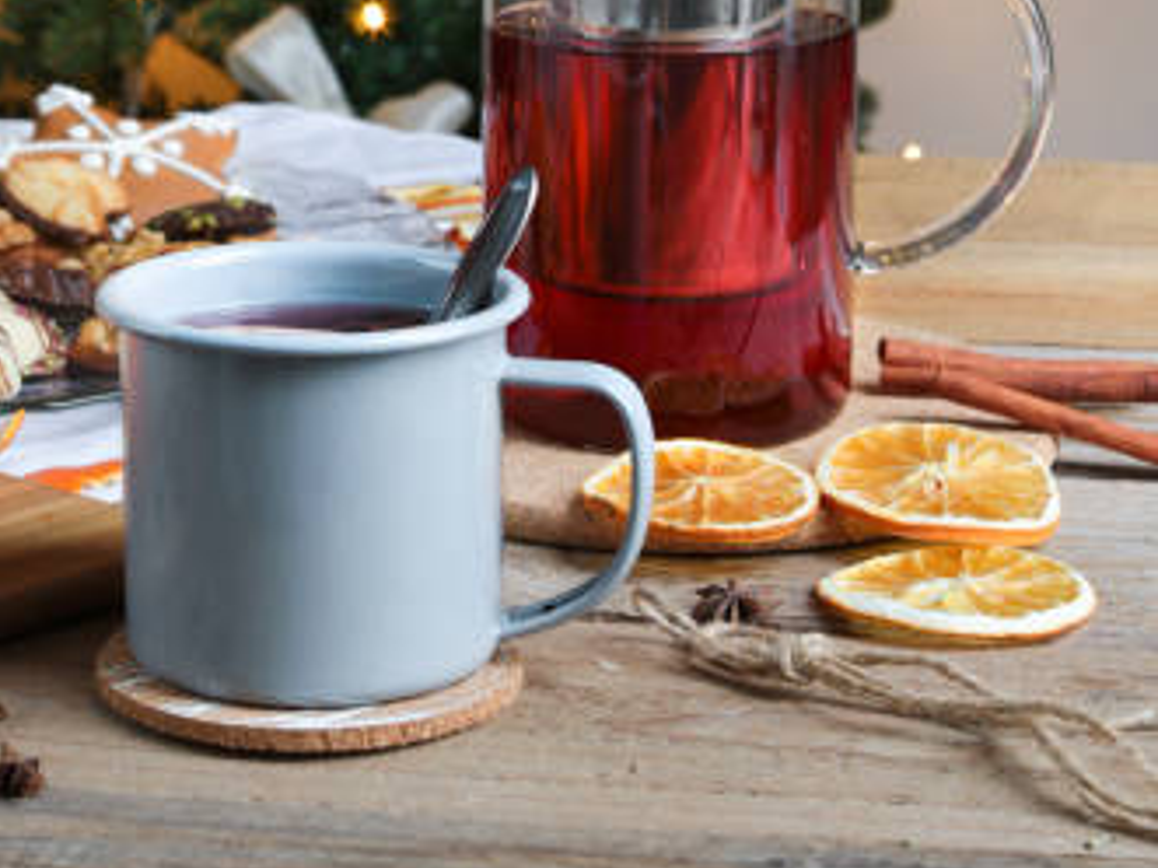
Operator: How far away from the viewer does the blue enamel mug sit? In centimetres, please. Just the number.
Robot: 76.1
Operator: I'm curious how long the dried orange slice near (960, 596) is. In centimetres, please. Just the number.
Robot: 6.0
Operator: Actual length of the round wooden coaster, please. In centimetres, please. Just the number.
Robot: 7.9
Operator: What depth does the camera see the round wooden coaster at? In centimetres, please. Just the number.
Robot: 75.9
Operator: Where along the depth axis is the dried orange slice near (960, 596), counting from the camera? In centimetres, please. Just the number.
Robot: 82.2
